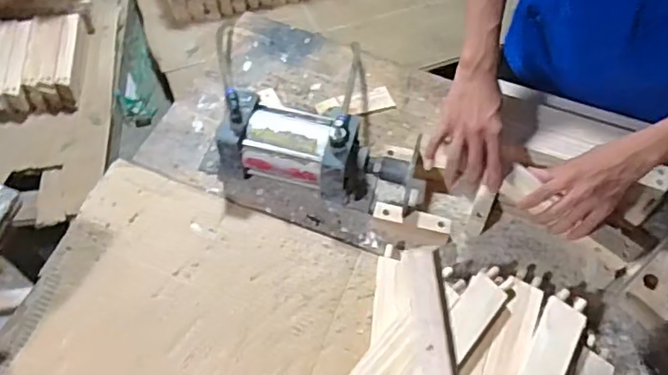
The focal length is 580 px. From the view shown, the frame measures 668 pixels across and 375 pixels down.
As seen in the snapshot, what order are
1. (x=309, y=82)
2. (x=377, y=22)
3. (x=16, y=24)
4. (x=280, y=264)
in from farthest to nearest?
(x=377, y=22), (x=16, y=24), (x=309, y=82), (x=280, y=264)

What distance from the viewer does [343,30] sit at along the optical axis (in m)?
2.154

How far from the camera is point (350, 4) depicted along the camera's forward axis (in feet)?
7.010

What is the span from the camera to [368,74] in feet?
3.281

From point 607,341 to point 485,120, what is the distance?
331 millimetres

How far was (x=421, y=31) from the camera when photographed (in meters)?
2.206

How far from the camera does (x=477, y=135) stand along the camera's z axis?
0.722 metres

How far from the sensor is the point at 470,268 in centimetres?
80.8

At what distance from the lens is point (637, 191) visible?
79.5 cm

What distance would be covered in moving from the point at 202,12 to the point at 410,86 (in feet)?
3.751

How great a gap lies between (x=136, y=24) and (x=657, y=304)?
6.031 feet

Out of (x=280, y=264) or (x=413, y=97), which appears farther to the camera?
(x=413, y=97)

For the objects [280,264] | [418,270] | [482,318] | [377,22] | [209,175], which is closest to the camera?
[418,270]

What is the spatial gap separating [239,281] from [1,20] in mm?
1469

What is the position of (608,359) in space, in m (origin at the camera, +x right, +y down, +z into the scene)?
(0.350, 0.218, 0.753)

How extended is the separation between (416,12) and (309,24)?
1.548 feet

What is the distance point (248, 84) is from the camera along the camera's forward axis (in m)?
0.975

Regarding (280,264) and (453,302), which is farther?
(280,264)

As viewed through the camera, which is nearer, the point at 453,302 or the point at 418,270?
the point at 418,270

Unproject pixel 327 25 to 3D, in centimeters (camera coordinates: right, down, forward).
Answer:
(-2.5, -60.7, 214.0)

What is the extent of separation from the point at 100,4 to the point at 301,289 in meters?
1.631

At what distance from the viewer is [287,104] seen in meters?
0.950

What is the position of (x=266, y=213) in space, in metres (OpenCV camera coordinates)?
(-0.097, 0.037, 0.845)
